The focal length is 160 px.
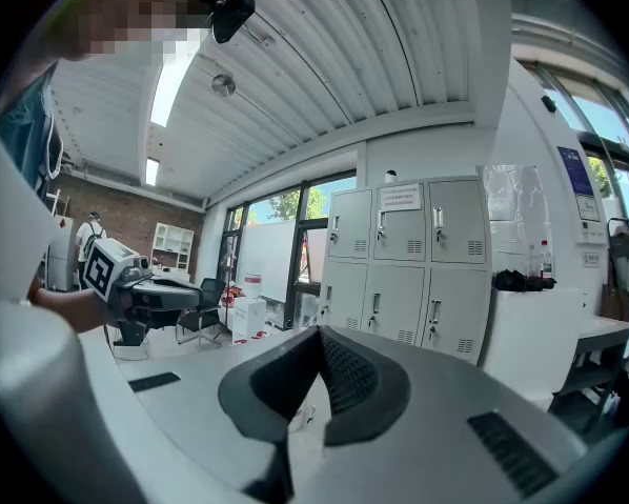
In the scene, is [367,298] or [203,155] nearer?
[367,298]

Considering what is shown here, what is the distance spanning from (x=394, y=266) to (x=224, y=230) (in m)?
4.140

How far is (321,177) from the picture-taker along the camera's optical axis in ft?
7.199

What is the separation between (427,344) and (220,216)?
450.1cm

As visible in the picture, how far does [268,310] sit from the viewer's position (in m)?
2.509

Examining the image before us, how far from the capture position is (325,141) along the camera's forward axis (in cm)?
171.1

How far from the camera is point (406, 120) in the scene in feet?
3.774

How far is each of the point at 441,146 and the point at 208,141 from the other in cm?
295.0

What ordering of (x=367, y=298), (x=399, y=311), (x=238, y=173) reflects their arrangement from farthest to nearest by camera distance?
(x=238, y=173), (x=367, y=298), (x=399, y=311)

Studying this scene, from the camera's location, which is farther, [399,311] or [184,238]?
[184,238]

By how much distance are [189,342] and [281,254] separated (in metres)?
2.067

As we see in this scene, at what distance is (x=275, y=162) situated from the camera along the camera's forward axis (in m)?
2.248

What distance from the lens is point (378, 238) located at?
0.847 m

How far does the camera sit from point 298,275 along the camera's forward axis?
2.217 m

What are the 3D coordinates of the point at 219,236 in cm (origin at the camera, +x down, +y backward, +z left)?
(-39.1, -373.7, 244.1)

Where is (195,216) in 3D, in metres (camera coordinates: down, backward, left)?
(-1.015, -3.958, 3.475)

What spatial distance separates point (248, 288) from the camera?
1854mm

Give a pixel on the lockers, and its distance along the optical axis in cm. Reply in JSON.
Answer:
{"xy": [400, 260], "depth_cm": 76.3}
